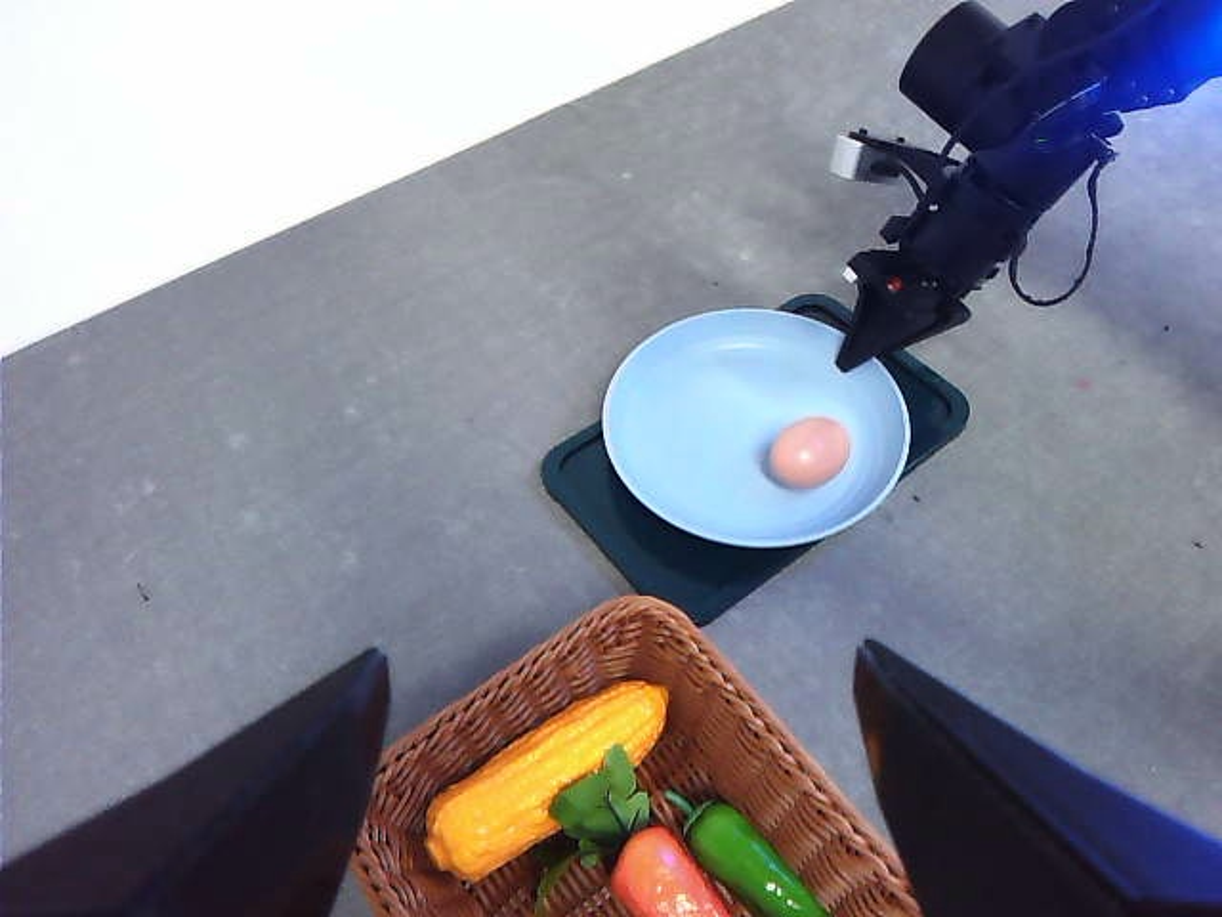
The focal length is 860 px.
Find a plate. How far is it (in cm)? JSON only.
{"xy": [697, 402], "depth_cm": 62.8}
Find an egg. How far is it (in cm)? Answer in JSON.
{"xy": [808, 453], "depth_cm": 56.9}
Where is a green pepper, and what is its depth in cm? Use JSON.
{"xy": [728, 845], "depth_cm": 41.0}
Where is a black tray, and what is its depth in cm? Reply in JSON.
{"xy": [680, 568], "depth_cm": 54.7}
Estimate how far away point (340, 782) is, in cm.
10.6
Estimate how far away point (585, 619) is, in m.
0.46
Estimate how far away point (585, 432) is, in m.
0.62
